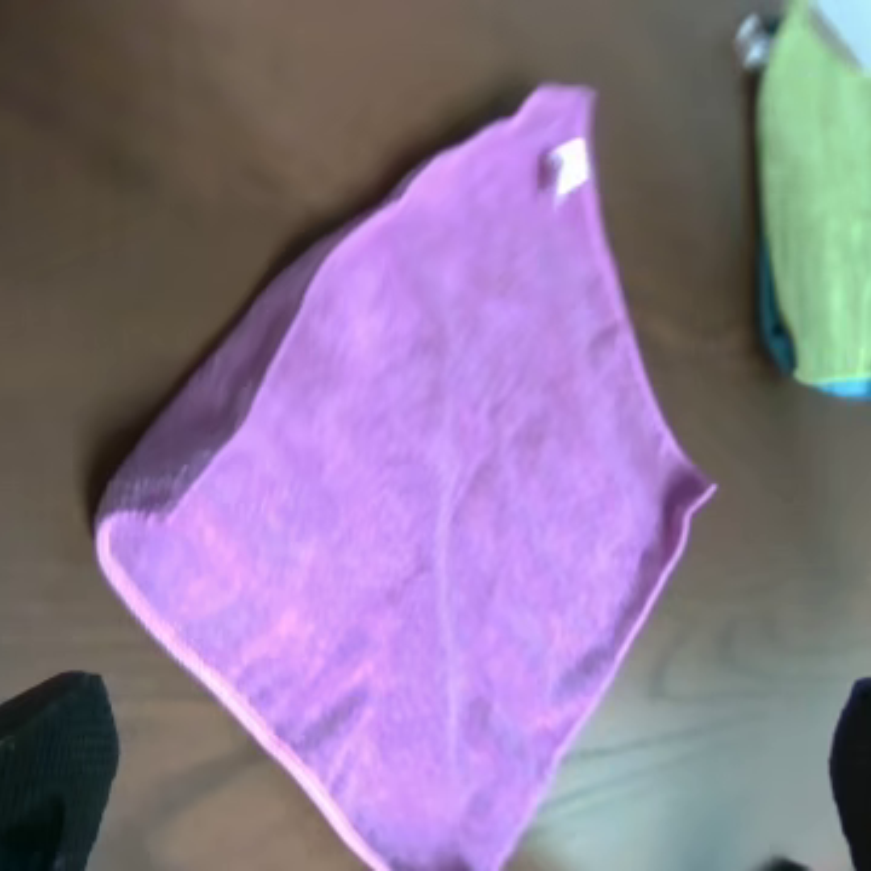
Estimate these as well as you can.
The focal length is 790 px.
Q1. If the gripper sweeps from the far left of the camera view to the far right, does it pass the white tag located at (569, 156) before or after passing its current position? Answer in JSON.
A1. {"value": "after"}

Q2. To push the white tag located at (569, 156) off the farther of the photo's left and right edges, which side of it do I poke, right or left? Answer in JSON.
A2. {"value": "right"}

